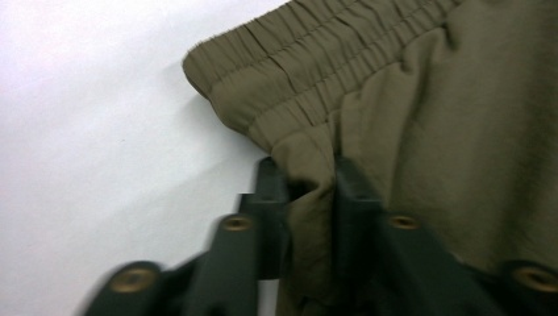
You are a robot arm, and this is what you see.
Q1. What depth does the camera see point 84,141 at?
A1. about 111 millimeters

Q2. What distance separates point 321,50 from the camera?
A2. about 98 millimeters

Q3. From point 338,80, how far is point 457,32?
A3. about 53 millimeters

